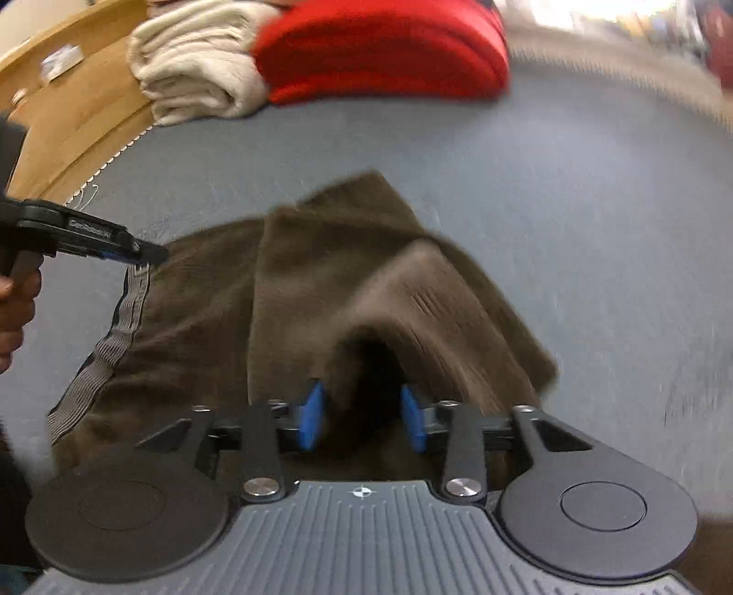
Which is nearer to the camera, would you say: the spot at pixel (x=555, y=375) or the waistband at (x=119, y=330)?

Closer: the spot at pixel (x=555, y=375)

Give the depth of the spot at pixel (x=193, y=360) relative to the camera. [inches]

Around 12.0 in.

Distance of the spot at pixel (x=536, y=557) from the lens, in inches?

About 1.5 in from the camera.

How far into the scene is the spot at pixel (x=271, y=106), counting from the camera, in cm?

It's roughly 78.4 cm from the lens.

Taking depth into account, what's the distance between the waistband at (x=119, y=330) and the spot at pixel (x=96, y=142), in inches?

About 38.5 in.

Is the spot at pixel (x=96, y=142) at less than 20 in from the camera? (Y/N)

N

